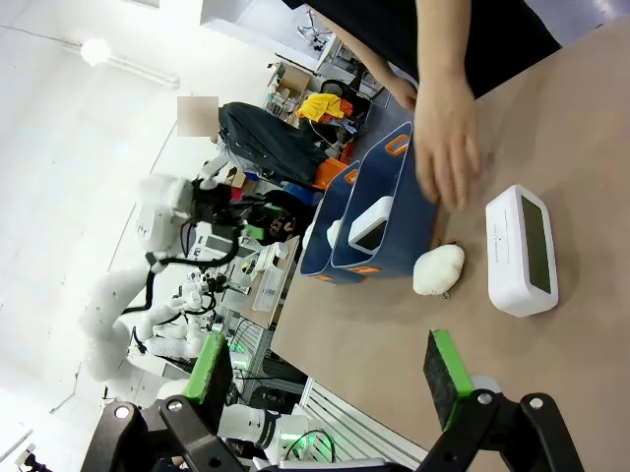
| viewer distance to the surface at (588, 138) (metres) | 0.33 |
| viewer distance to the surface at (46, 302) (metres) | 3.71 |
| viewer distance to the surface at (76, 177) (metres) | 4.03 |
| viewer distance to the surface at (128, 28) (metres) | 3.60 |
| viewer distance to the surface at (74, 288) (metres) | 3.93 |
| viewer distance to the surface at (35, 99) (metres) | 3.72 |
